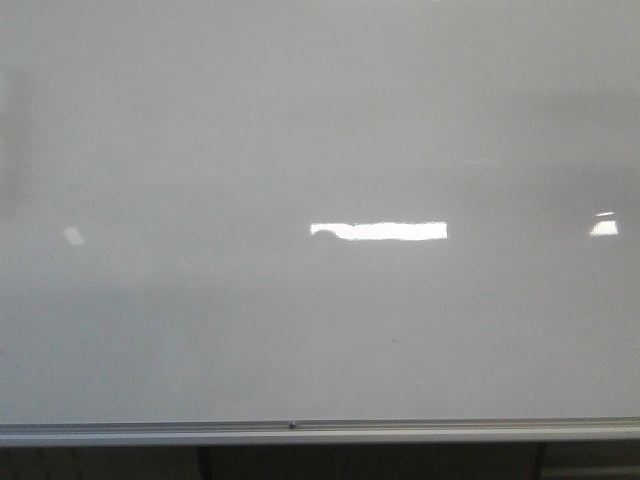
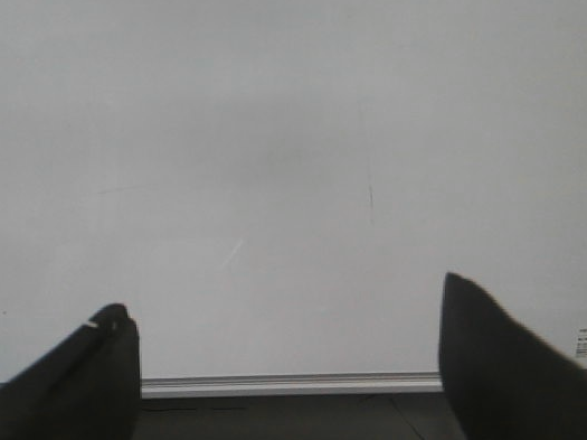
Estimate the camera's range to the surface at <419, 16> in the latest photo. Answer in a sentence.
Its depth is about 0.316 m.

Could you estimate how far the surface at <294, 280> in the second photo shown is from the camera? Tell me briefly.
Estimated at 0.392 m.

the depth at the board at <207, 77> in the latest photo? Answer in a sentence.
It's about 0.330 m away.

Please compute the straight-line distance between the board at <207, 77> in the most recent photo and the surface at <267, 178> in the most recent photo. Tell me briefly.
Around 0.075 m, point to point.

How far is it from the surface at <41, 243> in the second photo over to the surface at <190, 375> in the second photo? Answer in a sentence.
My estimate is 0.148 m.

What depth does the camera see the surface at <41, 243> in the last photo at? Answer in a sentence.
Its depth is about 0.378 m.

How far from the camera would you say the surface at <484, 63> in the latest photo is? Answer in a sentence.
That's 0.328 m.

